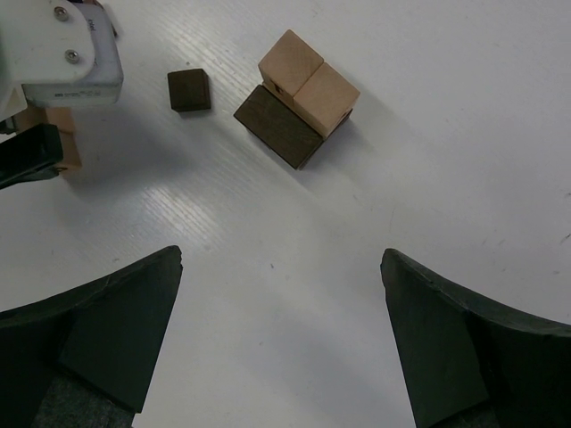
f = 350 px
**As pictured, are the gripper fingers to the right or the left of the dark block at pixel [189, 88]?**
right

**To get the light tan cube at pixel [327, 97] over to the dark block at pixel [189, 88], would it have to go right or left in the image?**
left

